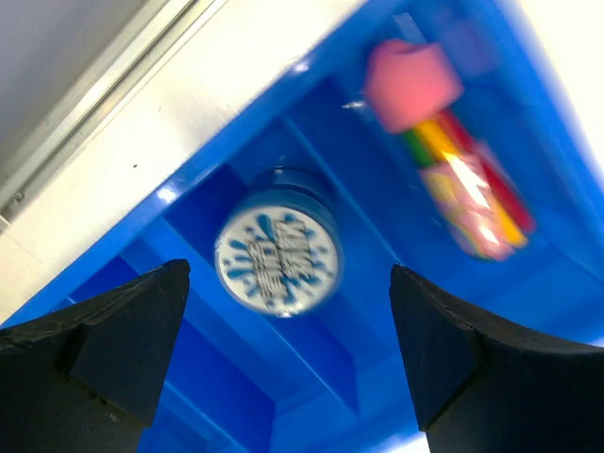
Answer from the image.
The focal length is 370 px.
1. Which sits closer to the camera, the point at (217,409) or the point at (299,39), in this frame?
the point at (299,39)
2. Which sits closer to the camera, the point at (132,65) or the point at (417,74), in this frame?
the point at (417,74)
3. the depth at the point at (395,206) (cm)?
24.4 cm
4. The point at (199,401) is how far from the camera (cm)?
25.1 cm
5. How far away does the point at (147,183) sit from the point where this was shot (cm)?
24.9 cm
